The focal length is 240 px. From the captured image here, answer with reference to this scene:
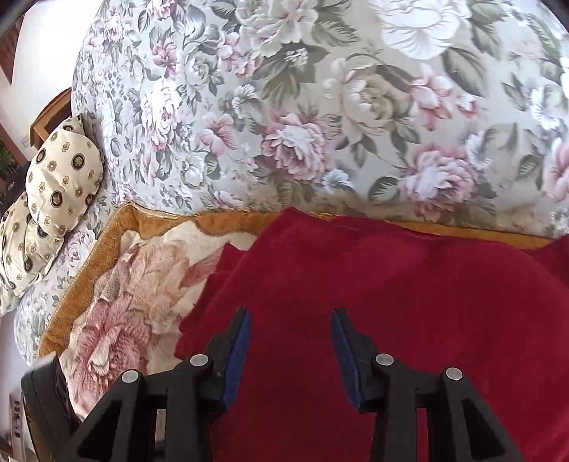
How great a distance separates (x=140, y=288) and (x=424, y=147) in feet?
1.36

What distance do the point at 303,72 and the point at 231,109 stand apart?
0.10 metres

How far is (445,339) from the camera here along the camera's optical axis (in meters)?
0.13

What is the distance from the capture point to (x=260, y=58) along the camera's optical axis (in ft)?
0.71

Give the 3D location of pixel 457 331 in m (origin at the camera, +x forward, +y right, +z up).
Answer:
(0.126, 0.124, -0.068)

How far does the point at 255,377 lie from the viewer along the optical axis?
15.3 centimetres

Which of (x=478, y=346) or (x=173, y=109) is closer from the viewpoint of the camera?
(x=478, y=346)

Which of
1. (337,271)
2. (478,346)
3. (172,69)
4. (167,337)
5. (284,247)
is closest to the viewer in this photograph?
(478,346)

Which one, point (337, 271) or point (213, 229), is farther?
point (213, 229)

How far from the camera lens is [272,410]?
135 mm

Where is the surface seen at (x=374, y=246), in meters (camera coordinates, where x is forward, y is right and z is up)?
(0.201, 0.080, -0.012)

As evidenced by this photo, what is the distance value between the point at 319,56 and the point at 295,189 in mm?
158

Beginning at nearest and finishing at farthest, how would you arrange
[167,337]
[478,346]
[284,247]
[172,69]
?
1. [478,346]
2. [284,247]
3. [167,337]
4. [172,69]

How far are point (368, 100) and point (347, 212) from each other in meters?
0.13

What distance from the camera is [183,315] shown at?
25.4cm

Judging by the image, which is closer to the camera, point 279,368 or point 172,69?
point 279,368

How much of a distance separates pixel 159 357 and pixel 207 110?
1.038ft

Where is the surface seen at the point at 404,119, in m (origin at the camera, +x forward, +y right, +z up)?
(0.180, 0.107, 0.104)

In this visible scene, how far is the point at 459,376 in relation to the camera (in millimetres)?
55

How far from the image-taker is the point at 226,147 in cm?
28.9

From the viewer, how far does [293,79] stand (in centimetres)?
21.1

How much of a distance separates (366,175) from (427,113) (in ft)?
0.30

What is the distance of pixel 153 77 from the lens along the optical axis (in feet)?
0.95
